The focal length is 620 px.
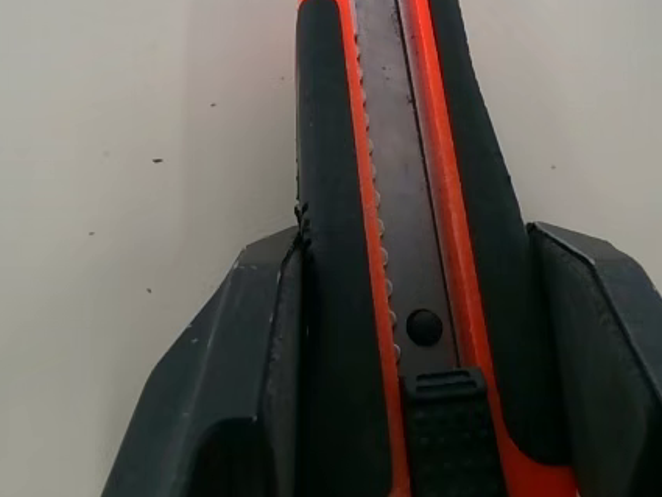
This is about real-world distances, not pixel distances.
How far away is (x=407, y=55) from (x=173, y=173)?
4.5 cm

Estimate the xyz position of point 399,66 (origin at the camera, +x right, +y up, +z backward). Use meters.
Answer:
(0.011, 0.031, -0.102)

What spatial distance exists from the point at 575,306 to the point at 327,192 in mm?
35

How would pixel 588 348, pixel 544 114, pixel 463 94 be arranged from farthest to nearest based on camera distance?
pixel 544 114
pixel 463 94
pixel 588 348

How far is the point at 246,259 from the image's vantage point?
79mm

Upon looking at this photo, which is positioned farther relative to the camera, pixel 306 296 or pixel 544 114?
pixel 544 114

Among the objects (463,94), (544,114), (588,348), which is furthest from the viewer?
(544,114)

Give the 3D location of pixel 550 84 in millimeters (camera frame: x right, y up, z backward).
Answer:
(45, 33, -122)

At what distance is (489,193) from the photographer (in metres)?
0.086

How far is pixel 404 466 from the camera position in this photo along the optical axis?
0.073 m

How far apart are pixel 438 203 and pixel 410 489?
0.128 feet

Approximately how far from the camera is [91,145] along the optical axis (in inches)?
4.36

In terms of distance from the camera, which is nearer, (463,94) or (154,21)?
(463,94)

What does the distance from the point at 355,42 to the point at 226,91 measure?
29mm

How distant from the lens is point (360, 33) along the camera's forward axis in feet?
0.344

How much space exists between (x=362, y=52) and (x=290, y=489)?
7.0 centimetres

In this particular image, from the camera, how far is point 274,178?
0.357ft

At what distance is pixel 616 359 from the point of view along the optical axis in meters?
0.062

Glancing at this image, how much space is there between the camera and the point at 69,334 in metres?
0.095

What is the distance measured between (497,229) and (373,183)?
0.068 feet

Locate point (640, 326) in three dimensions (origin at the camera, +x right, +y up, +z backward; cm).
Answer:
(3.2, -0.8, -6.3)

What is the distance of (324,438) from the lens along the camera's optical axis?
0.072 meters

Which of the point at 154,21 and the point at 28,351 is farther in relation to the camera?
the point at 154,21
